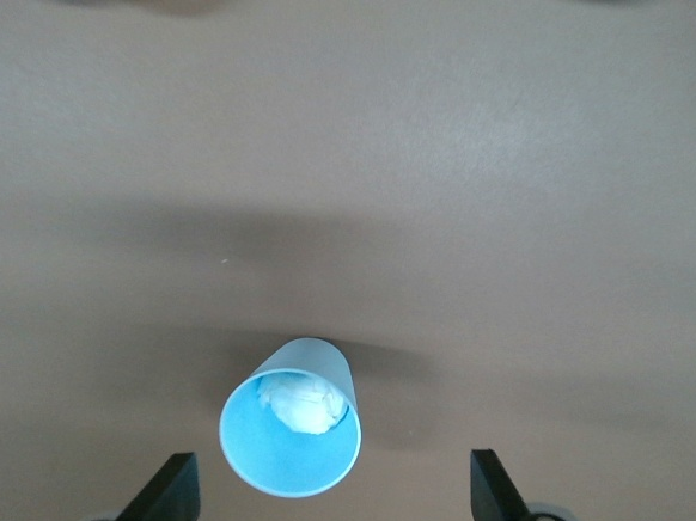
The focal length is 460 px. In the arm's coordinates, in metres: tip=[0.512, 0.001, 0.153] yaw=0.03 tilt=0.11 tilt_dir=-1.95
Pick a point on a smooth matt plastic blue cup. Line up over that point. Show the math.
Smooth matt plastic blue cup: at (285, 463)
Where the gripper would land: (357, 328)
Error right in the picture ≈ -0.042 m
Error up in the picture ≈ -0.069 m
Picture right, in the arm's axes = (cos(yaw), sin(yaw)) = (cos(0.03), sin(0.03)) = (1.000, 0.030)
Picture up, in the arm's axes = (-sin(yaw), cos(yaw)) = (-0.030, 1.000)
Move = error right × picture right + error up × picture up = -0.042 × (1.000, 0.030) + (-0.069) × (-0.030, 1.000) = (-0.040, -0.070) m
New position = tip + move = (0.512, 0.001) + (-0.040, -0.070) = (0.472, -0.069) m
Length of the move = √((-0.040)² + (-0.070)²) = 0.081 m
Lined up before moving (within 0.02 m)? 0.081 ≥ 0.02, so no
